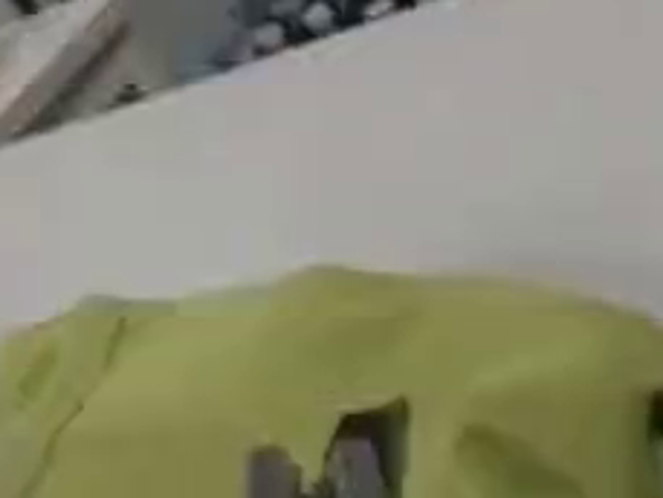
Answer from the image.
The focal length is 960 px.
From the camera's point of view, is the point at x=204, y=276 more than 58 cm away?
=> No.
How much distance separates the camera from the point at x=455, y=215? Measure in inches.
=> Depth: 14.3 in.
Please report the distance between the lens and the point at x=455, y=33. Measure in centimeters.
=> 48.1 cm or so.
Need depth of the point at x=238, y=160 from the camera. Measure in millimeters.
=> Maybe 504 mm.
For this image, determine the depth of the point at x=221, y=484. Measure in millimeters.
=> Around 300 mm.
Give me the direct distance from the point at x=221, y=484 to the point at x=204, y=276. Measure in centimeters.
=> Roughly 14.9 cm in a straight line.
